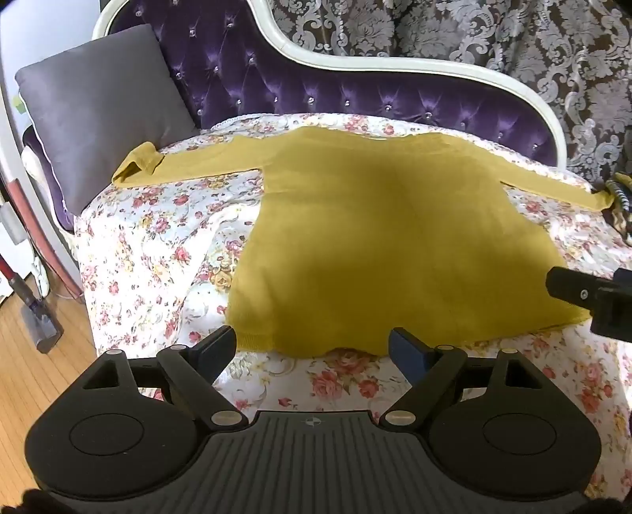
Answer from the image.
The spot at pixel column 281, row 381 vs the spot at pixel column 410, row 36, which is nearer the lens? the spot at pixel column 281, row 381
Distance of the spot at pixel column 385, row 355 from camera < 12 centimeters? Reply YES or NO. NO
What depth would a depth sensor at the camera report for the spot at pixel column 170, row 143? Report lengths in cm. 58.2 centimeters
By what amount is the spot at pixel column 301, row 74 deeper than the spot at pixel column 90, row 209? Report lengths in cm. 21.6 centimeters
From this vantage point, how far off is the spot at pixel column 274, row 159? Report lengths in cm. 48.7 centimeters
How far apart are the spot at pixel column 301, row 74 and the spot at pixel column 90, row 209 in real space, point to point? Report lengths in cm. 59.5 centimeters
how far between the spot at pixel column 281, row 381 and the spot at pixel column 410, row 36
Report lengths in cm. 78.8 centimeters
